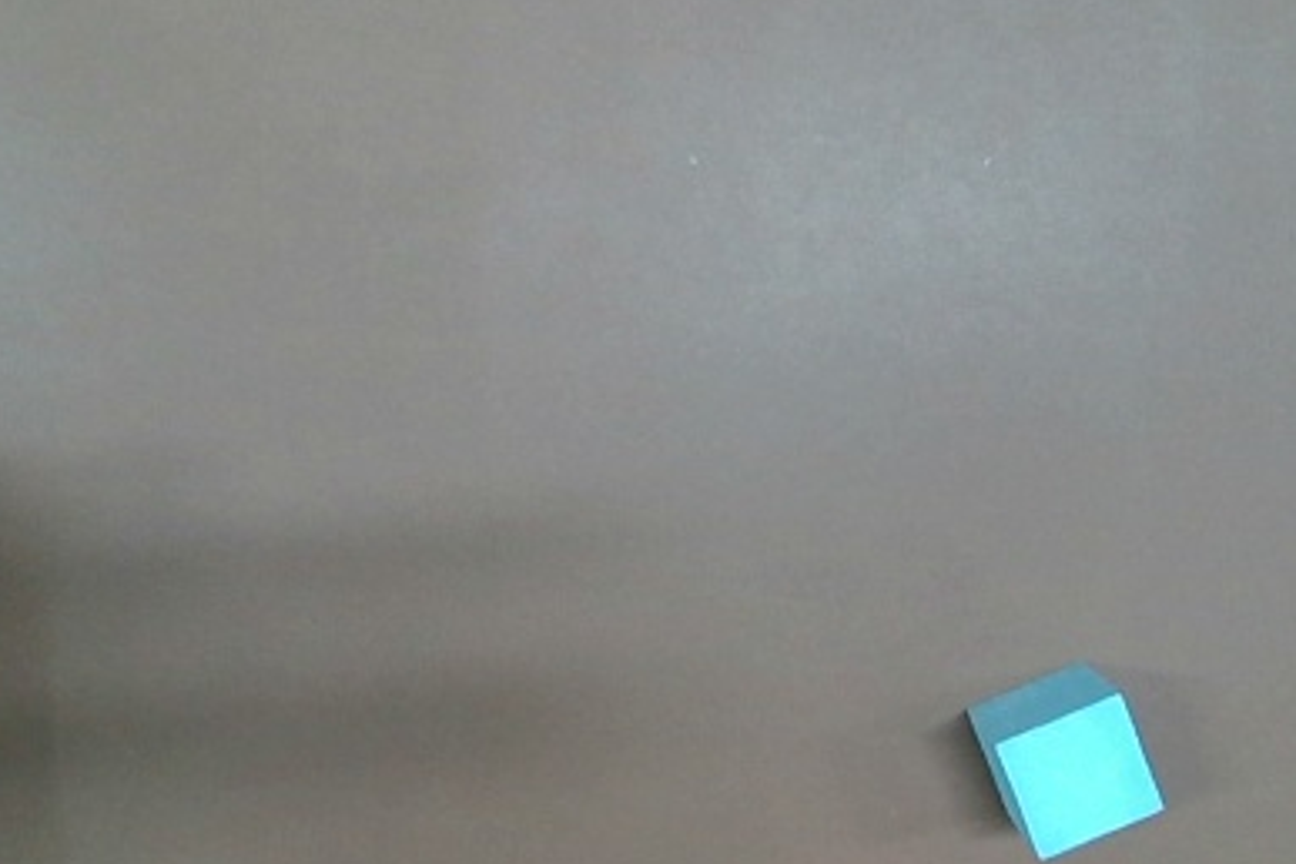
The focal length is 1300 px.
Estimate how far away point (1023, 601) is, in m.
0.625
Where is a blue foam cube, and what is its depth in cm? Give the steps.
Pixel: (1063, 741)
Edges: (1035, 680), (1099, 834)
Size in the image = √((1099 - 1035)² + (834 - 680)²) = 167 px
True size ≈ 7.6 cm
Distance from the camera = focal length · true size / size in the image = 1300 · 7.6 / 167 = 59.2 cm
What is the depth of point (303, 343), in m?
0.606
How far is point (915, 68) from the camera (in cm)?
59.9
